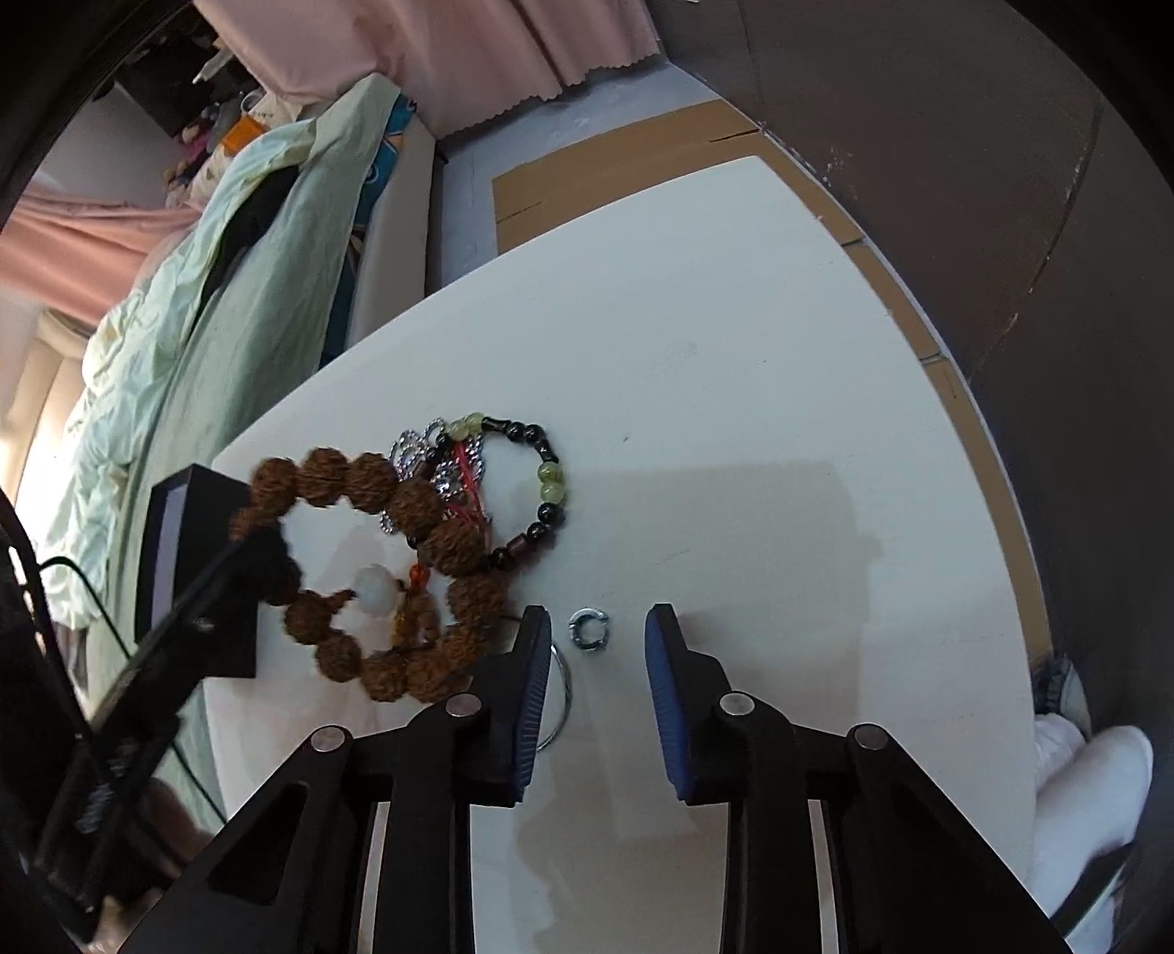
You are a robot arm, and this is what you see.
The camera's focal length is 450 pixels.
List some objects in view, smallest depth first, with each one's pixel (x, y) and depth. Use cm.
silver chain: [408, 455]; 18.5 cm
brown cardboard sheet: [919, 337]; 50.8 cm
brown cardboard sheet: [598, 186]; 82.0 cm
brown cardboard sheet: [522, 187]; 91.7 cm

